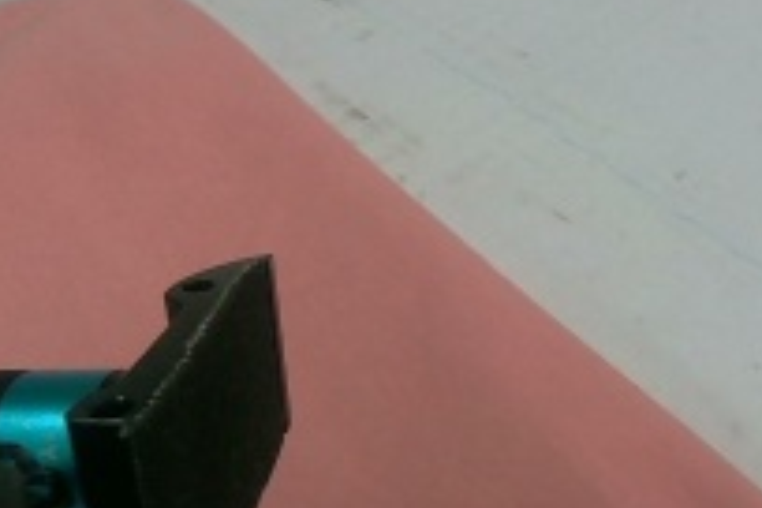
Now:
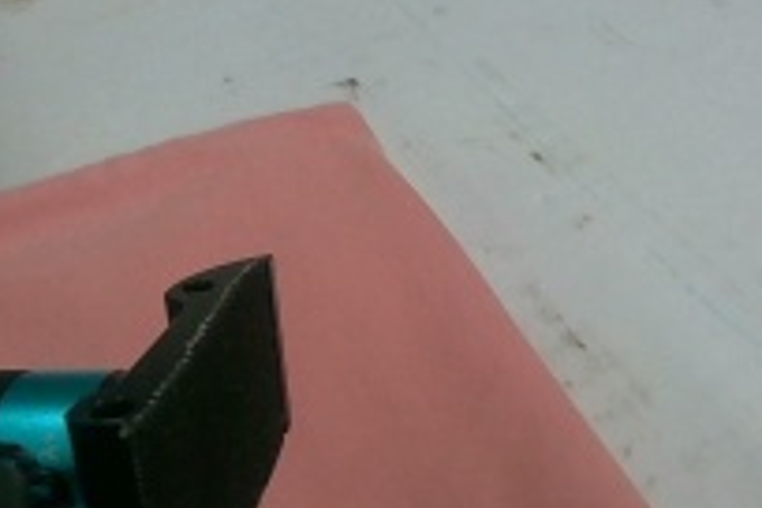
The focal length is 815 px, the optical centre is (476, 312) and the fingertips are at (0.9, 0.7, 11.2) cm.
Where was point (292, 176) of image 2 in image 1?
[110, 36]
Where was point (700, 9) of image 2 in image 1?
out of view
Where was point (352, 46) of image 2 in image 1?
out of view
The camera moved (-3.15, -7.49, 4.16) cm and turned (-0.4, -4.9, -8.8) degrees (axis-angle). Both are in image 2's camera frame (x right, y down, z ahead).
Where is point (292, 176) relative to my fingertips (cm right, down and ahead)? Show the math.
In image 1: (110, 36)
Lens distortion: small
Corrected for the turn = (110, 36) rotated by (0.4, 4.9, 8.8) degrees = (235, -8)
Shift in y = -8 - 176 = -184 px
Pixels from centre = -8 - 312 = -320 px
Depth = (focal length × move down - pixels from centre × move ahead) / shift = (815 × (-7.49) - (-320) × 4.16) / (-184) = (-6104.35 - (-1331.2)) / (-184) = -4773.15 / (-184) = 25.9 cm
Right of the camera = (x - centre x) × depth / focal length = (292 - 476) × 25.9 / 815 = -5.8 cm
Down from the camera = (y - centre y) × depth / focal length = (176 - 312) × 25.9 / 815 = -4.3 cm
Offset = (right, down, depth) - fingertips = (-5.8, -4.3, 25.9) - (0.9, 0.7, 11.2) = (-6.7, -5.0, 14.7) cm
Between the fingers? no
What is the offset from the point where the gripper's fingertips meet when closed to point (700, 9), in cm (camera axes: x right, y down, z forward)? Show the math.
In image 1: out of view, so can't triangulate
Estimated depth ≈ 32.4 cm
Right of the camera = (x - centre x) × depth / focal length = (700 - 476) × 32.4 / 815 = 8.9 cm
Down from the camera = (y - centre y) × depth / focal length = (9 - 312) × 32.4 / 815 = -12.0 cm
Offset = (right, down, depth) - fingertips = (8.9, -12.0, 32.4) - (0.9, 0.7, 11.2) = (8.0, -12.7, 21.2) cm
Between the fingers? no
